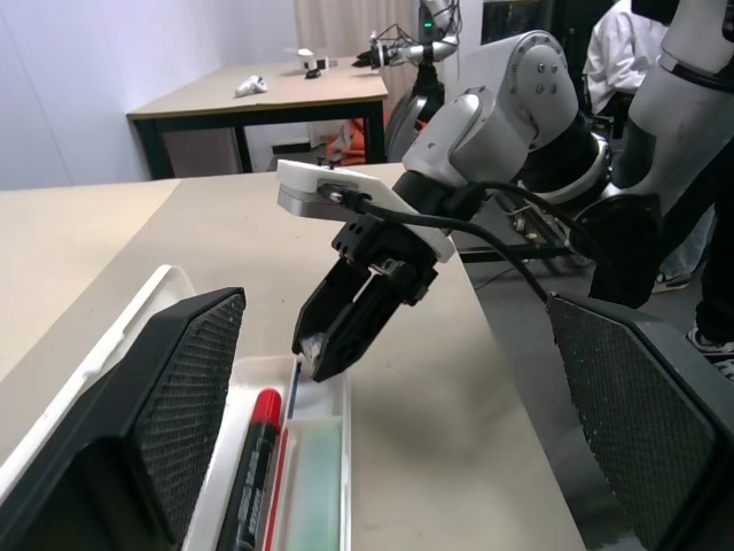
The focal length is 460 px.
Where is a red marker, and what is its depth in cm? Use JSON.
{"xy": [237, 534], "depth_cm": 21.1}
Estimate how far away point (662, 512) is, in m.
0.065
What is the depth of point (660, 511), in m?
0.065
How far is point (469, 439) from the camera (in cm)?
27.1
